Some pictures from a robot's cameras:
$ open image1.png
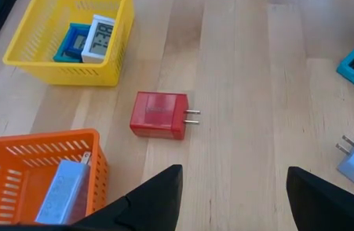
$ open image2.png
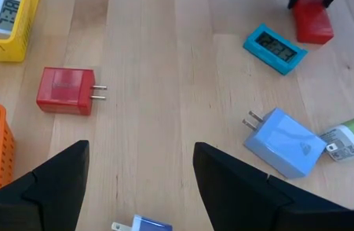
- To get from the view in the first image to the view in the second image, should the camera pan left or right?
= right
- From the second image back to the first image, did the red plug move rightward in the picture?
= yes
